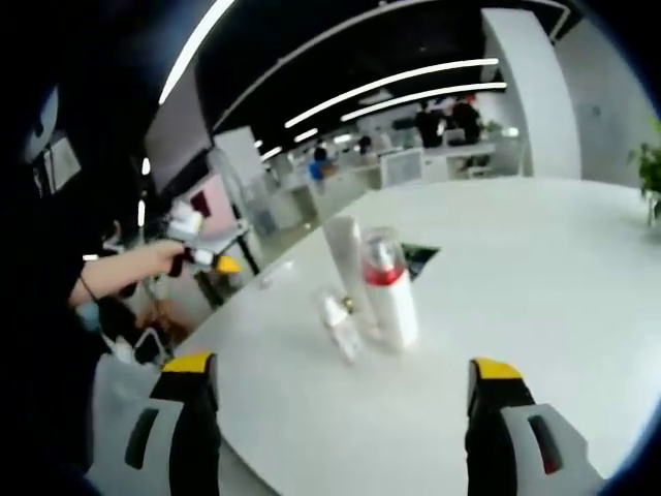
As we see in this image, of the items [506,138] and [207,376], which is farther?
[506,138]

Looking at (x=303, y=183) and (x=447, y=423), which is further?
(x=303, y=183)

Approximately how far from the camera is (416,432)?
0.164 meters

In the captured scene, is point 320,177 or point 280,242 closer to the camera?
point 320,177

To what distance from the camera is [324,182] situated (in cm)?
280.7

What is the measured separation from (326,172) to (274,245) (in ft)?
4.600

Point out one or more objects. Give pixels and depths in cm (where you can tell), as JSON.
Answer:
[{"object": "tall white tube", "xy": [341, 253], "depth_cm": 25.2}, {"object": "small clear bottle", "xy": [336, 322]}, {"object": "clear cap", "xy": [381, 249]}]

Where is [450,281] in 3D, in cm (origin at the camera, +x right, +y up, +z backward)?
(18.7, -4.1, -35.0)

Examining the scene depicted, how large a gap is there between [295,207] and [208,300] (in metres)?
2.499

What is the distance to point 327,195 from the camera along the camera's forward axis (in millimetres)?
2900

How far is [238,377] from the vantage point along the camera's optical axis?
305mm

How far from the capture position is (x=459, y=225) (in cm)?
51.2

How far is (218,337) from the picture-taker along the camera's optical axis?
0.428 m

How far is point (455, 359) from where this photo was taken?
0.736 feet

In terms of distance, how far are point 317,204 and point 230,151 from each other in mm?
2572

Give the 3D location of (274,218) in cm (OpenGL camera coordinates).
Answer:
(-129.7, 73.9, -389.5)

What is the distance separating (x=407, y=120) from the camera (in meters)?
3.737

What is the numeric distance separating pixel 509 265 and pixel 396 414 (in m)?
0.321
